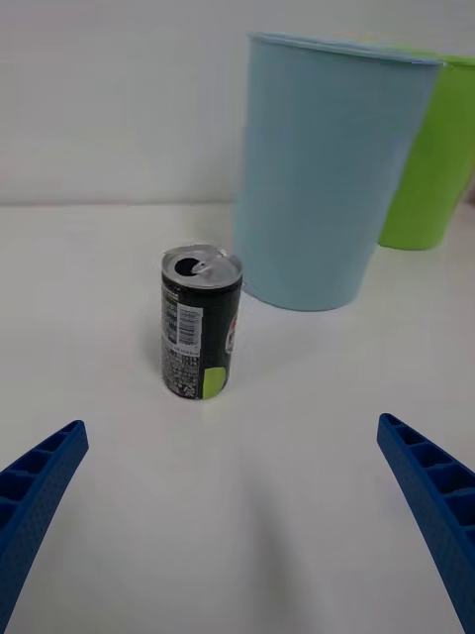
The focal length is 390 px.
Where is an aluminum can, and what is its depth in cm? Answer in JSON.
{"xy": [201, 322], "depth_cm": 24.7}
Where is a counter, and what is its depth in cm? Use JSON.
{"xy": [99, 297], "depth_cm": 39.3}
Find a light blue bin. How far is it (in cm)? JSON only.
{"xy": [327, 168], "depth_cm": 31.3}
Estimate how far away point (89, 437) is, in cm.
25.6
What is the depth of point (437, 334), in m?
0.39
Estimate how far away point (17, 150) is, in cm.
50.4
